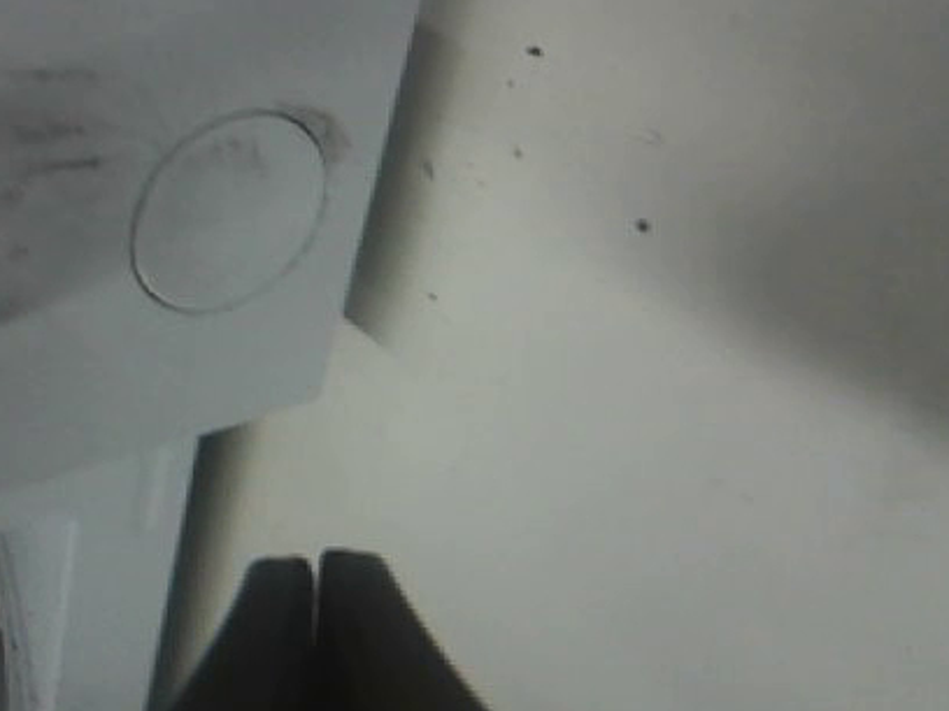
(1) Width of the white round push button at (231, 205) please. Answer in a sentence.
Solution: A grasp on the white round push button at (231, 205) requires a jaw opening of about 1.4 inches.
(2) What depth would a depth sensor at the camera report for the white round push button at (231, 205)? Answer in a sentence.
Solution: In camera coordinates, the white round push button at (231, 205) has a depth of 7.0 inches.
